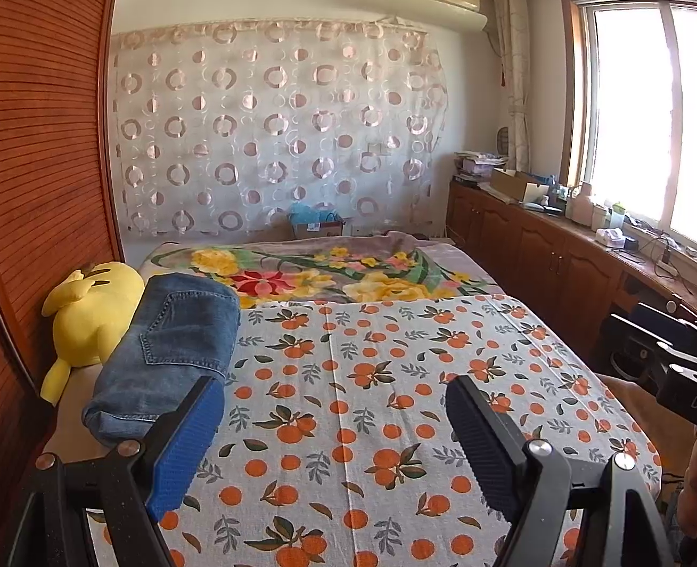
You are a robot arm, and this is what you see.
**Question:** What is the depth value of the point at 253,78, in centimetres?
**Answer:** Approx. 164.3 cm

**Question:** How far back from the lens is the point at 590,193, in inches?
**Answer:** Approx. 54.0 in

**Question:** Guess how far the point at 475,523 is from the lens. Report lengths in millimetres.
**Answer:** Approx. 216 mm

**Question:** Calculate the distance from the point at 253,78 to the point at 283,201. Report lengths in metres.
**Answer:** Approx. 0.829 m

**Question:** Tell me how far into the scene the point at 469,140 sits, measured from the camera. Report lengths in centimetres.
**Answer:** Approx. 215.9 cm

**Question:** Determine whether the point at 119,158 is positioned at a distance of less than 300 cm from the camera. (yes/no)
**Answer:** Yes

